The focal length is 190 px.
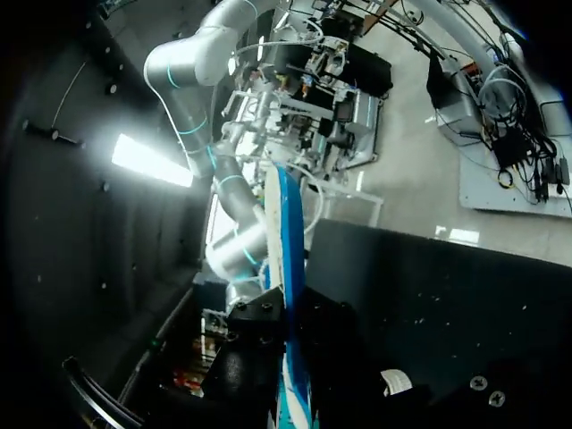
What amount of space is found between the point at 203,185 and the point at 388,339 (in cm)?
528.6

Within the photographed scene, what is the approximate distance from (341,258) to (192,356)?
508.7 cm

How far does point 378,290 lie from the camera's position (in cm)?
28.8

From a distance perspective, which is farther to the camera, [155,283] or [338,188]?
[155,283]

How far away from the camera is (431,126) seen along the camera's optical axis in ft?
2.964

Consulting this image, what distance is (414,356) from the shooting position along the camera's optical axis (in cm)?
16.1

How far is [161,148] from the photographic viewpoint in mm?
2631

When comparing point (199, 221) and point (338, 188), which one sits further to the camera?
point (199, 221)

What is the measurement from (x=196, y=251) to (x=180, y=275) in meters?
0.927

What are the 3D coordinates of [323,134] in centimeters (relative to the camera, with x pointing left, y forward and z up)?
(-40.1, 217.2, 106.0)

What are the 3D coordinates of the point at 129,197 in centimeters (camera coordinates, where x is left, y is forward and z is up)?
(261.4, 220.1, 36.0)

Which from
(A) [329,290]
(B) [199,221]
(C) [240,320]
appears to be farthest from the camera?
(B) [199,221]

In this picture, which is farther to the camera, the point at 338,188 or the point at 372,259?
the point at 338,188

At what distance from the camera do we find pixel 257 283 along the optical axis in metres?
0.422

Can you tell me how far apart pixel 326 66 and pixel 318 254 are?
1.966 metres

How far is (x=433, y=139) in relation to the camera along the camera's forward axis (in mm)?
897

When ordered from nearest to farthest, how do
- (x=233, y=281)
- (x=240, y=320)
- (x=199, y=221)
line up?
1. (x=240, y=320)
2. (x=233, y=281)
3. (x=199, y=221)

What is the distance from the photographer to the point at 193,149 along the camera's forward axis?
0.460 metres

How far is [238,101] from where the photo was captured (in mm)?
4275

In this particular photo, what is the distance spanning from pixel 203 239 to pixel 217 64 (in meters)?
5.436

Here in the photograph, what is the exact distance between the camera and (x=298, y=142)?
3.822 metres

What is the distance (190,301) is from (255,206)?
5639 mm

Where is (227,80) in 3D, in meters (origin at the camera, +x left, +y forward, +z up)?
(1.694, 3.831, 3.692)
